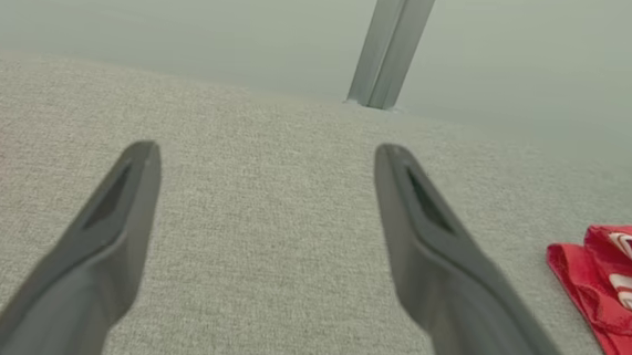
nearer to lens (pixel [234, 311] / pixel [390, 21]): pixel [234, 311]
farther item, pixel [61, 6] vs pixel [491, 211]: pixel [61, 6]
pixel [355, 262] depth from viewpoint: 29.7 cm
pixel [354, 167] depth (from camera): 38.1 cm
